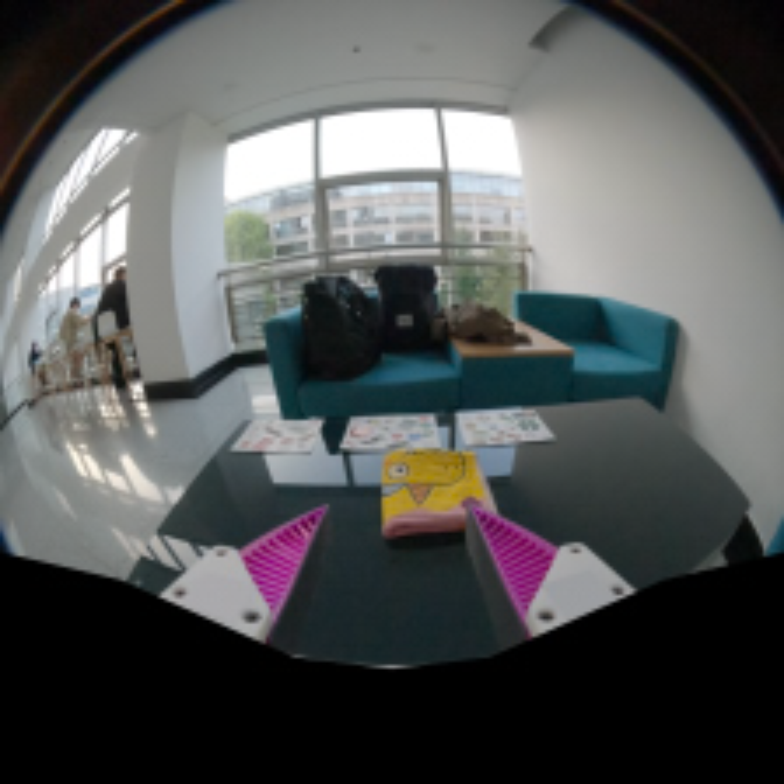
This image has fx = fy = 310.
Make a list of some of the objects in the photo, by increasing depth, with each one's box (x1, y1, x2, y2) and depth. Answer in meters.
white printed paper: [458, 410, 553, 448]; 0.679 m
white printed paper: [340, 413, 441, 452]; 0.705 m
white printed paper: [231, 420, 322, 455]; 0.709 m
black backpack: [301, 276, 382, 382]; 1.061 m
teal sofa: [266, 308, 458, 420]; 1.077 m
brown cloth bag: [444, 301, 532, 346]; 1.112 m
teal sofa: [514, 290, 679, 410]; 1.325 m
black backpack: [374, 266, 438, 354]; 1.405 m

